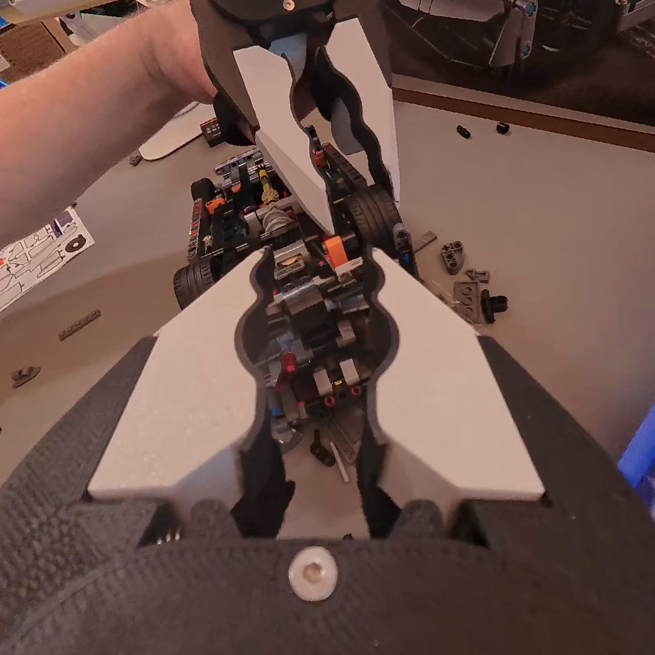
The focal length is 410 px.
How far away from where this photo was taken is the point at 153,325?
34.5 centimetres

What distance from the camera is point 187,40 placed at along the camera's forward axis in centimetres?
23.0

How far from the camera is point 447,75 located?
0.40 meters

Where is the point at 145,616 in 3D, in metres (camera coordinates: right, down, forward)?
(-0.020, 0.032, 0.049)

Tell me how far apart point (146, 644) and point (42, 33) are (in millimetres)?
1197

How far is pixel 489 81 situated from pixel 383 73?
8.90 inches

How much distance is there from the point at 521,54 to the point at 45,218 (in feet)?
1.37

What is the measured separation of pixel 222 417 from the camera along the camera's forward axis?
0.07 meters

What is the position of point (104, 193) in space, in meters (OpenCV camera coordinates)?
(-0.279, -0.171, 0.490)

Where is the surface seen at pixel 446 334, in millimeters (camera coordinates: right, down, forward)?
(27, 1, 95)

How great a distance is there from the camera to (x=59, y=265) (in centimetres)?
43.0

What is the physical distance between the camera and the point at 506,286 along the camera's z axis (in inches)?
10.66

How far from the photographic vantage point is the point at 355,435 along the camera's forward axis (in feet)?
0.81

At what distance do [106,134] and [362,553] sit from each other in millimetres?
327

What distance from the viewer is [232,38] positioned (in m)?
0.19

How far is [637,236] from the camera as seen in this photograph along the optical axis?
26.3 cm
